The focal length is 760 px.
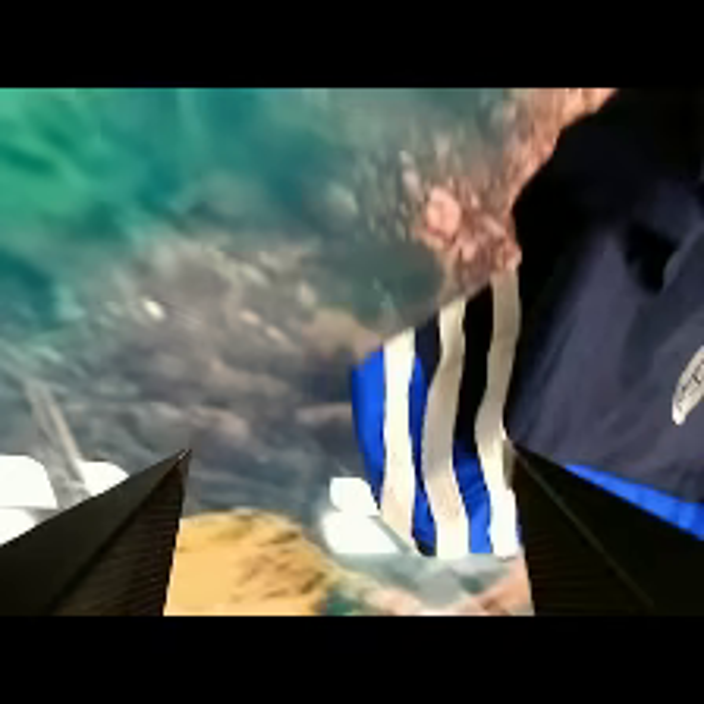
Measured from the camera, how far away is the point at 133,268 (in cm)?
17.0

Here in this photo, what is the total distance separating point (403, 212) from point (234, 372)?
6.3 centimetres

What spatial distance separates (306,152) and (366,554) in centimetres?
15.5

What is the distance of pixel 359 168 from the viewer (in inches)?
7.47

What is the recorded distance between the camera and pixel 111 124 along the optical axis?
0.15m

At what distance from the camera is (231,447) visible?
0.699ft

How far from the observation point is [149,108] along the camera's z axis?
0.15 meters

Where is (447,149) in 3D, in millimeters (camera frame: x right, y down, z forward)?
(32, -58, 202)

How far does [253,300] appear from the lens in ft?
0.63

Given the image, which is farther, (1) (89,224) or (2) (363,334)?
(2) (363,334)

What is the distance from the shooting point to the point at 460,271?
22.9 centimetres

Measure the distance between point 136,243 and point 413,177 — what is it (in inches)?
3.01

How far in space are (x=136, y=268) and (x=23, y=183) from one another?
31 millimetres

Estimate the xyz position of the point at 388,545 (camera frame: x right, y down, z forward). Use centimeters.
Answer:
(2.2, 6.7, 28.1)

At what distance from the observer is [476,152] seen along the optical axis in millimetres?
208

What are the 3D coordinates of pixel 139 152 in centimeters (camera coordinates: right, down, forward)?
(-3.9, -4.4, 15.8)

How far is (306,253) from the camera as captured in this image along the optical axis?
194mm

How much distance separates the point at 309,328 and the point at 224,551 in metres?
0.08
